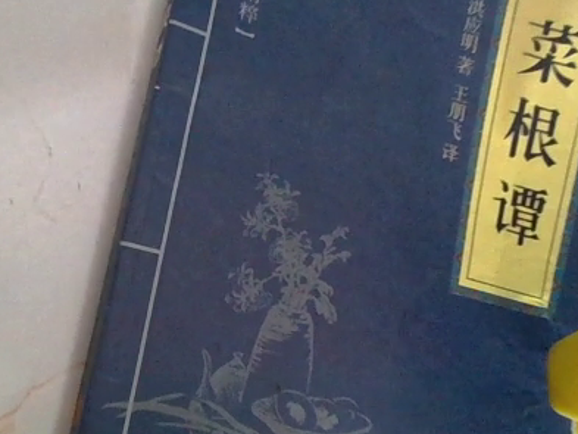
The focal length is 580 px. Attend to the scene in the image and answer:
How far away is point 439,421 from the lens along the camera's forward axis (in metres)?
0.143

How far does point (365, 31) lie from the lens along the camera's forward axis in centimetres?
14.7

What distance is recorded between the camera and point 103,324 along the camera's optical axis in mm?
113

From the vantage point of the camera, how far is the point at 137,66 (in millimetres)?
127

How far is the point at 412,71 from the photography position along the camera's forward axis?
0.151 m

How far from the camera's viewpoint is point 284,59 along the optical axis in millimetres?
137

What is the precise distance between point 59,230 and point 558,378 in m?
0.110

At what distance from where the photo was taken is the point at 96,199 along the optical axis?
118mm

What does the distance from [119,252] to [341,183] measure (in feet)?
0.179

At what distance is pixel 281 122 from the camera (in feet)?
0.441

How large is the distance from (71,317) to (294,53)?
0.078 m

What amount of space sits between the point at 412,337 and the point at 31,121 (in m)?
0.099

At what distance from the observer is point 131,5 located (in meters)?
0.128

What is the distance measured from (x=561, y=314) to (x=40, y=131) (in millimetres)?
139

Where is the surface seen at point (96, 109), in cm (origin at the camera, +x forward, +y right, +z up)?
(12.0, -4.1, 2.3)

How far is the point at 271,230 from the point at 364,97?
41 millimetres

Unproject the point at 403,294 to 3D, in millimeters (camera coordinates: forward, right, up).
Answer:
(143, 27, -19)

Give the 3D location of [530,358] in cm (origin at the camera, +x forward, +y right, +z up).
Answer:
(15.7, 6.3, -3.7)
